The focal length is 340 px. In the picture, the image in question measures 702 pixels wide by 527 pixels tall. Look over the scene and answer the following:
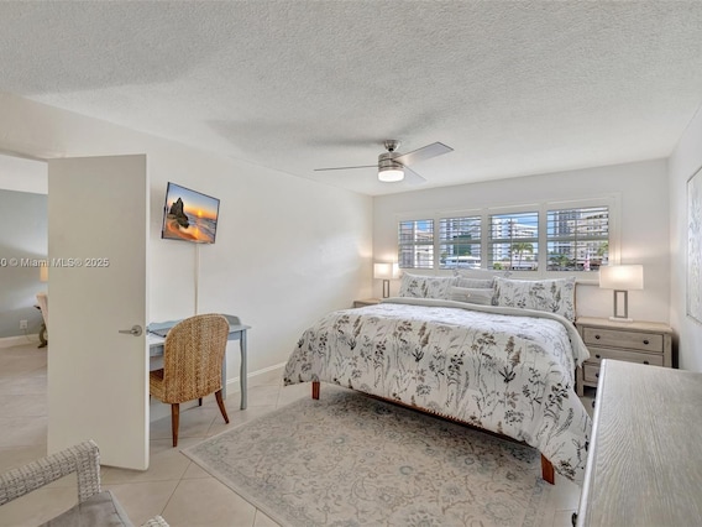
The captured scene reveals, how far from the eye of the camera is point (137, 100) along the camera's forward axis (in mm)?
2288

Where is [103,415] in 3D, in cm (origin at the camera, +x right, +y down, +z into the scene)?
(-161, 98, 220)

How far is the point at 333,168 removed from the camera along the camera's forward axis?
3.55 meters

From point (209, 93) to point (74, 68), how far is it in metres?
0.70

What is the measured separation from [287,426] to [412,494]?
45.8 inches

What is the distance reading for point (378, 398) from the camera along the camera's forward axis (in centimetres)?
322

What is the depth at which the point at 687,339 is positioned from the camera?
9.15ft

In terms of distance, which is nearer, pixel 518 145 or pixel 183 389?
pixel 183 389

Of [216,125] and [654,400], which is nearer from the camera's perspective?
[654,400]

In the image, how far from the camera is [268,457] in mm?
2300

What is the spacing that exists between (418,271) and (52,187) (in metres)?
4.30

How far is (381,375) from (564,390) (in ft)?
4.14

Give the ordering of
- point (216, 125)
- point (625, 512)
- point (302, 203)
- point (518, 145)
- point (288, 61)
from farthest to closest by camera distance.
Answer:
point (302, 203) → point (518, 145) → point (216, 125) → point (288, 61) → point (625, 512)

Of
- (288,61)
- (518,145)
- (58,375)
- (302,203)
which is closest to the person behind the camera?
(288,61)

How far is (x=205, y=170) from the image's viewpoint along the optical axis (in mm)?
3312

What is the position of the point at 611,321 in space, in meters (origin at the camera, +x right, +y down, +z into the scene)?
(2.70, 0.60, 3.60)

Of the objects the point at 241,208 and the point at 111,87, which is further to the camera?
the point at 241,208

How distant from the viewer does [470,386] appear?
7.80 feet

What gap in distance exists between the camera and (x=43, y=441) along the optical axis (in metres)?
2.48

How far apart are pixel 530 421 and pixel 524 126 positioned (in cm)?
216

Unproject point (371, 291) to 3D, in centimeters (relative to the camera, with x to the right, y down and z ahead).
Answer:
(34, 46, 568)

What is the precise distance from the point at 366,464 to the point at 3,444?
2.59 metres

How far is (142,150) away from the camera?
2.85 meters
